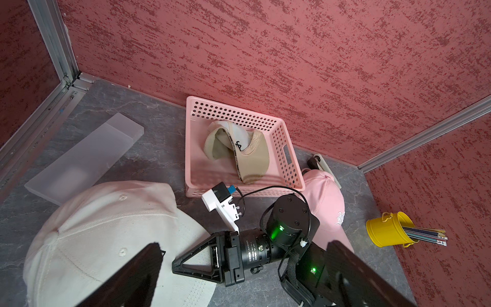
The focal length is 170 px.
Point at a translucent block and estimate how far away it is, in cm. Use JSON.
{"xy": [85, 156], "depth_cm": 34.8}
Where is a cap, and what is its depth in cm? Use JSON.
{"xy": [101, 234], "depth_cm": 22.6}
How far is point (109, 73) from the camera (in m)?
0.490
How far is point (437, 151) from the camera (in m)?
0.663
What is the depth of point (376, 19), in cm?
38.7
